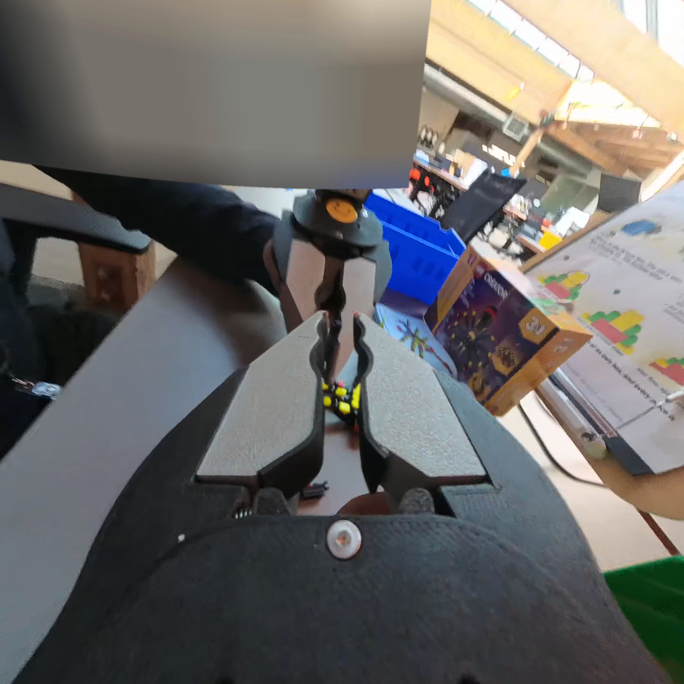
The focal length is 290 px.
Q1. Please give distance of the Lego box at (x=507, y=333) from the spot at pixel (x=161, y=224). In metres, please. A rough figure will do. Return JSON.
A1. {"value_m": 0.41}

Q2. closer one? the spot at pixel (x=503, y=388) / the spot at pixel (x=415, y=375)
Return JSON.
A2. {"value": "spot at pixel (x=415, y=375)"}

Q3. Determine whether the spot at pixel (x=636, y=387) is located at a distance greater than 0.63 m from the camera. Return JSON.
A3. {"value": false}

Q4. For my depth test, please say which of the spot at pixel (x=8, y=597) and the spot at pixel (x=161, y=224) is the farther object. Return JSON.
A4. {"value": "spot at pixel (x=161, y=224)"}

Q5. Tell me the distance between the camera and the Lego box at (x=507, y=333). In metres, please. A rough figure will do. Return JSON.
A5. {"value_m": 0.32}

Q6. what depth is the spot at pixel (x=609, y=244) at
In metres, please. A rough figure will do. Return JSON.
A6. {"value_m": 0.38}

Q7. How far back from the lens is the spot at pixel (x=650, y=26), in metres? A rough figure will do. Return JSON.
A7. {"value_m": 4.19}

